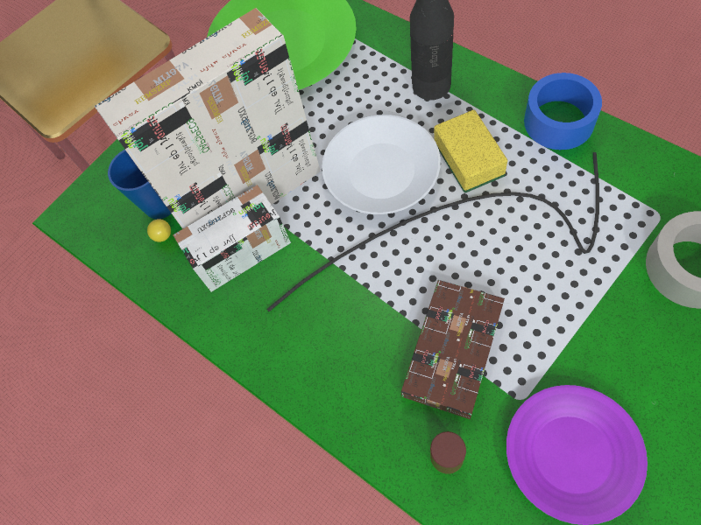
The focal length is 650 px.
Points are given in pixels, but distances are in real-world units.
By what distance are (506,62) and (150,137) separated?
5.785 ft

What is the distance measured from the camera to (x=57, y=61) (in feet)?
5.89

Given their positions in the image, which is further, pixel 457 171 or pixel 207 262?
pixel 457 171

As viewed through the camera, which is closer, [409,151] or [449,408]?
[449,408]

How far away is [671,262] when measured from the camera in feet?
2.58

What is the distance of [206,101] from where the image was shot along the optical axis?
0.71 m

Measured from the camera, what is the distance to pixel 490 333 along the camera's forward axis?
79.5 cm

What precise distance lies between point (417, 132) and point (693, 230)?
389mm

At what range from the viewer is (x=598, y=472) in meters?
0.74

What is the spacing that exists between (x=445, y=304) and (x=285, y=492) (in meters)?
1.06

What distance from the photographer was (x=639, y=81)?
2.11 metres

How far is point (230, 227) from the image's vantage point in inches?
33.10

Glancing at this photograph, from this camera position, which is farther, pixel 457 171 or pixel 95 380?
pixel 95 380

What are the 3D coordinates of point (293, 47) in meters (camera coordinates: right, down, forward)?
(-0.094, -0.353, 1.062)

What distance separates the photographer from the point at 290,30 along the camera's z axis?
1.08 meters

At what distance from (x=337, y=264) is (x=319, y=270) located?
27 mm

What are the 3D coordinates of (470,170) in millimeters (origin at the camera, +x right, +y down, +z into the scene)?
(163, -126, 883)
